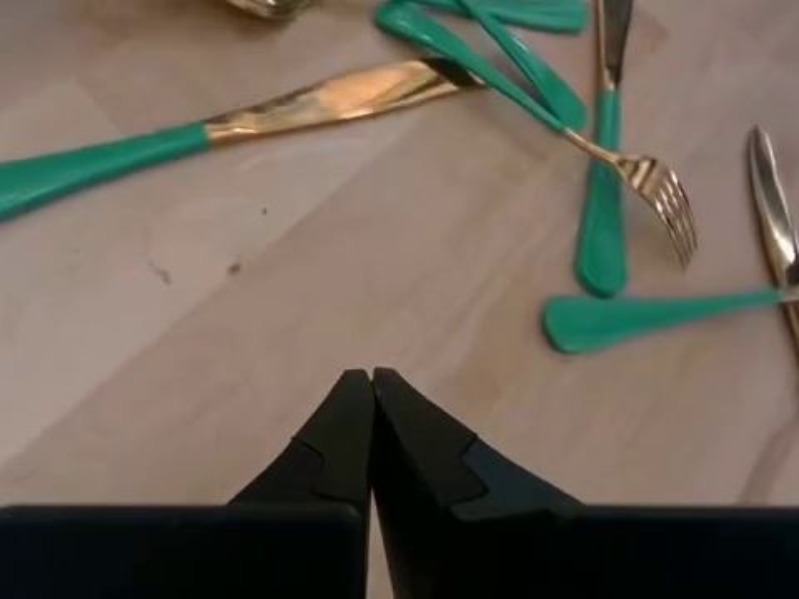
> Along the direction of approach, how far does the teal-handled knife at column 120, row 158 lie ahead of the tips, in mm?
80 mm.
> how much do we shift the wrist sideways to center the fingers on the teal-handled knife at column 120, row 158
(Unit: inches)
Left 3.0 in.
